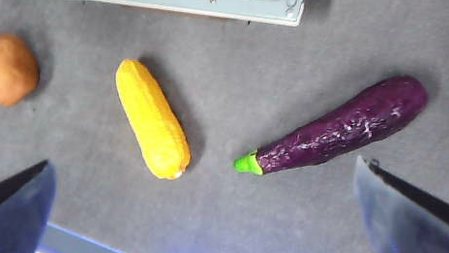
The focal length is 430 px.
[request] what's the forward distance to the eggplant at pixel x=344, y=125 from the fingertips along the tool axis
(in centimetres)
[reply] 20.5 centimetres along the approach axis.
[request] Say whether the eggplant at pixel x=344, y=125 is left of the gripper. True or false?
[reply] false
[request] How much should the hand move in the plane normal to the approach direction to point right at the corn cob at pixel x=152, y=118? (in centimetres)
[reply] You'd move 5.5 centimetres left and 10.7 centimetres down.
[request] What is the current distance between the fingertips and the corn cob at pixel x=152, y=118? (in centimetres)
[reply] roughly 28.9 centimetres
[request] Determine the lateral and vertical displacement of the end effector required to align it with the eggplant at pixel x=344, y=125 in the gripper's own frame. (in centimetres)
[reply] Shift 10.9 centimetres right and 8.6 centimetres down.
